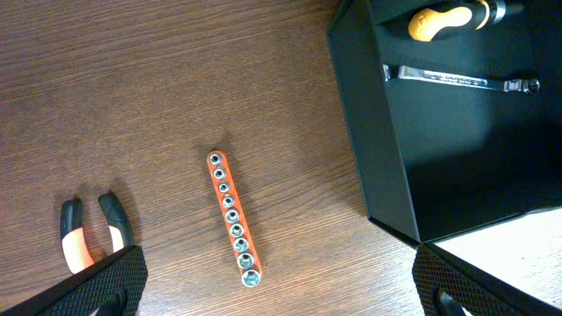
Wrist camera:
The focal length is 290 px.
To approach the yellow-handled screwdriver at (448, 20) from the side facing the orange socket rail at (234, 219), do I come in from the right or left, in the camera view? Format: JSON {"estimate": "left"}
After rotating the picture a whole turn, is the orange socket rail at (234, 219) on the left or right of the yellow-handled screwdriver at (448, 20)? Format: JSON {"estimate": "left"}
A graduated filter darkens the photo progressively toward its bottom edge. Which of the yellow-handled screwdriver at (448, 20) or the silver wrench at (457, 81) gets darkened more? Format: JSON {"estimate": "the silver wrench"}
